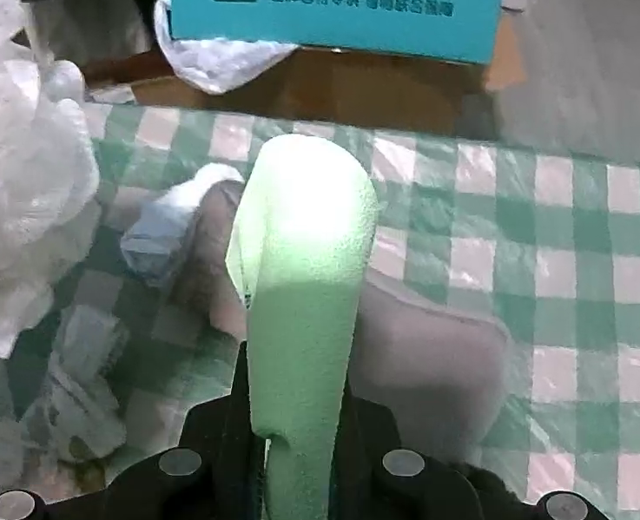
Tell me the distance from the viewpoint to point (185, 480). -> It's about 7.5 centimetres away.
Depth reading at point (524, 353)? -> It's roughly 31.5 centimetres from the lens.
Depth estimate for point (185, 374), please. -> Its depth is about 31.1 centimetres.
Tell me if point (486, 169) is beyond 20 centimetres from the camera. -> Yes.
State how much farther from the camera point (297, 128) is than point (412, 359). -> Point (297, 128) is farther by 6.6 centimetres.
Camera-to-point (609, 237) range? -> The depth is 34.3 centimetres.
